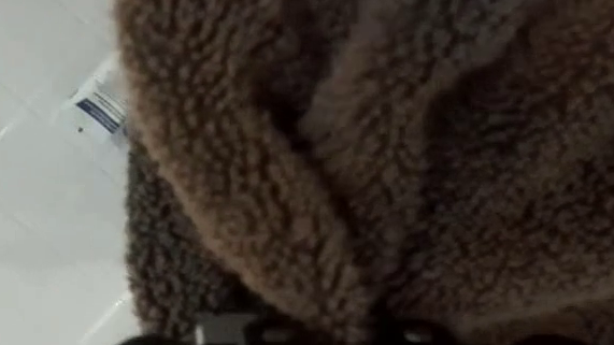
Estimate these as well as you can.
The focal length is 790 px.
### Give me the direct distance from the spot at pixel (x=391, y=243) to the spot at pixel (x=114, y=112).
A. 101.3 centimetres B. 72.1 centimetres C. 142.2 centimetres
B. 72.1 centimetres

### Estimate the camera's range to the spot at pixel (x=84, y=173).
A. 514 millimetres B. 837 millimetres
B. 837 millimetres

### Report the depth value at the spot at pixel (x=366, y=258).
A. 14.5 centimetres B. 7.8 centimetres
A. 14.5 centimetres

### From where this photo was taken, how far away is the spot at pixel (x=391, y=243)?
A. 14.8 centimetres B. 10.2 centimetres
A. 14.8 centimetres

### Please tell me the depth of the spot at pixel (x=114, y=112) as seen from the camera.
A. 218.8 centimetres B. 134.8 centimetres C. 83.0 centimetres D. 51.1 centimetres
C. 83.0 centimetres

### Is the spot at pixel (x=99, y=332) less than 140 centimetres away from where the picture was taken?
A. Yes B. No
A. Yes

